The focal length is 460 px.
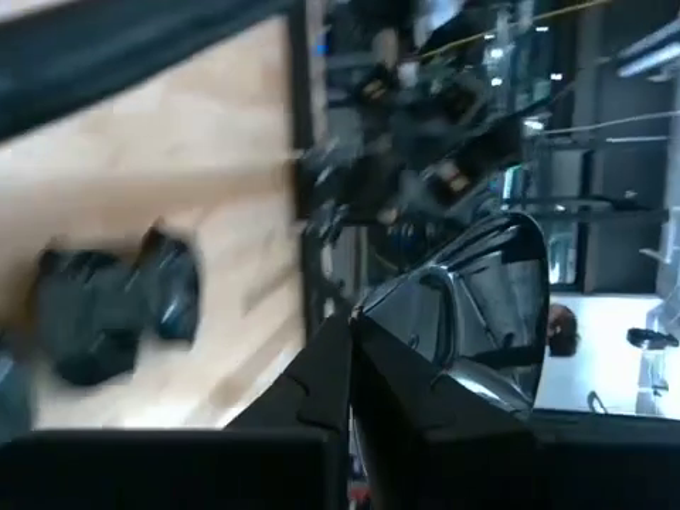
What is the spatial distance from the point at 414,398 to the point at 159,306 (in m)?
0.30

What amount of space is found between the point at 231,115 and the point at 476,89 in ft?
0.85

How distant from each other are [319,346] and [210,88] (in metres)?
0.42

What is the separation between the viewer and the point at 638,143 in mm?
4159

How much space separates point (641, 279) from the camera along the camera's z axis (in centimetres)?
443.8

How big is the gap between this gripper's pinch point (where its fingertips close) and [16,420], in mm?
205

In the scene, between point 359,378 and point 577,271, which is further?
point 577,271

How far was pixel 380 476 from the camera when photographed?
0.257ft

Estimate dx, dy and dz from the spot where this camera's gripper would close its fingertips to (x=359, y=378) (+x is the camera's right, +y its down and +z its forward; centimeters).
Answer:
(0.1, 0.4, -2.1)

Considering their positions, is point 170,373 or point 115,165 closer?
point 115,165

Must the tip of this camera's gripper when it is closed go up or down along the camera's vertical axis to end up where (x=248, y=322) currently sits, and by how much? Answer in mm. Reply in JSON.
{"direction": "down", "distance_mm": 60}

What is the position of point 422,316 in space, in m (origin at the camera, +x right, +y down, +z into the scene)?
(0.022, 0.017, 0.127)

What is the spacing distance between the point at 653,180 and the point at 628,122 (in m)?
0.56

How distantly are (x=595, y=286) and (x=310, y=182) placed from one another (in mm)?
4579

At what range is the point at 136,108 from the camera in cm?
33.8

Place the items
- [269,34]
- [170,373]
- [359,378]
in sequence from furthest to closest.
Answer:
[269,34], [170,373], [359,378]

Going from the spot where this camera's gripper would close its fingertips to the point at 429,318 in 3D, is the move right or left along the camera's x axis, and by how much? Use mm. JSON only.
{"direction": "right", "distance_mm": 22}

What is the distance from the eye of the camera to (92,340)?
26.2cm

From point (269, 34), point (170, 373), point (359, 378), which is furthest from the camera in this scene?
point (269, 34)

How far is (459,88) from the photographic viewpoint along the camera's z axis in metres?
0.49

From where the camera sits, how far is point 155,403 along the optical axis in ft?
1.19

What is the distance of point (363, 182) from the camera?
700mm

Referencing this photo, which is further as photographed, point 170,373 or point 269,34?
point 269,34

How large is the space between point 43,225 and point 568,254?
499.8 cm

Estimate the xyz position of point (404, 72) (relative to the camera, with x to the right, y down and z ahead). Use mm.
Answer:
(68, -195, 497)

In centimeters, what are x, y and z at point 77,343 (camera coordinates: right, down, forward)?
(-15.2, 5.1, 25.3)

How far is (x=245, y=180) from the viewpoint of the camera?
529mm
